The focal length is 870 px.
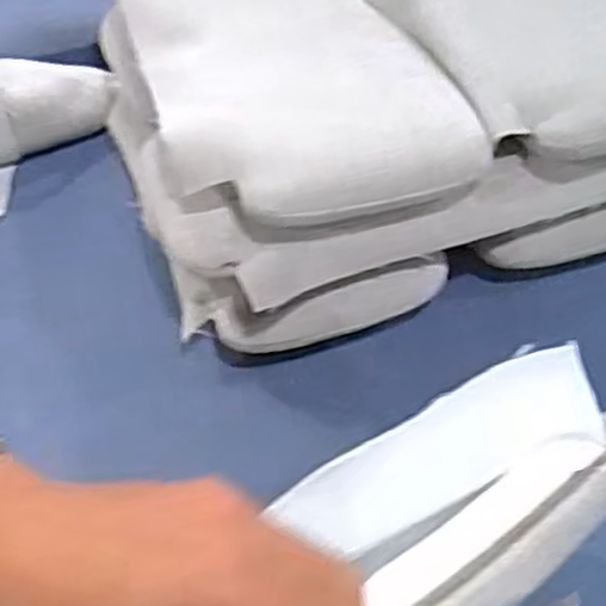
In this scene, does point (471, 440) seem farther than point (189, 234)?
No

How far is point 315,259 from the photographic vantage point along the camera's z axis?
2.035 ft

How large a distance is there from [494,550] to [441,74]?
1.353 ft

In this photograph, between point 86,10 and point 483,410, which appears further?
point 86,10

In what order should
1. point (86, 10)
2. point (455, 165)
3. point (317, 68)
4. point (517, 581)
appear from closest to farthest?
point (517, 581) < point (455, 165) < point (317, 68) < point (86, 10)

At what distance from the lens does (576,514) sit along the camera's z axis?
399mm

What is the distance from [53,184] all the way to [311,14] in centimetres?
32.1

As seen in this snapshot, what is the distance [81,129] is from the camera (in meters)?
0.88

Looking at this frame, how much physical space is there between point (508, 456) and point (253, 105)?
1.109 feet

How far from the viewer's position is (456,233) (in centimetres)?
65.5

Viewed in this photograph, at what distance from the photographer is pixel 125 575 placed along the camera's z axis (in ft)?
0.82

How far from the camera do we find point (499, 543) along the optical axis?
38.7 cm

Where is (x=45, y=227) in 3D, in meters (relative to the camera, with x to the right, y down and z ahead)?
(-0.249, -0.074, 0.840)

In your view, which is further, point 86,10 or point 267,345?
point 86,10

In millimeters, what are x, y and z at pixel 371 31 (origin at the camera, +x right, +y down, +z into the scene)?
(56, -223, 716)

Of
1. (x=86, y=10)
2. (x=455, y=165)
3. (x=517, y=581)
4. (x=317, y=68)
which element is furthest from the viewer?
(x=86, y=10)

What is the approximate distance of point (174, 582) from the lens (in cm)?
25.0

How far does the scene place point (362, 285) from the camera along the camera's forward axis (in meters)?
0.66

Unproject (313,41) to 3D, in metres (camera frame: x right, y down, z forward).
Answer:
(0.008, -0.209, 0.693)

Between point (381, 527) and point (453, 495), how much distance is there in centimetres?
3.7

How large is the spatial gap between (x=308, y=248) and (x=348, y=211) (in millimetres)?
45

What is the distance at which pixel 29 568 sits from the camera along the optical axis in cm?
25.5
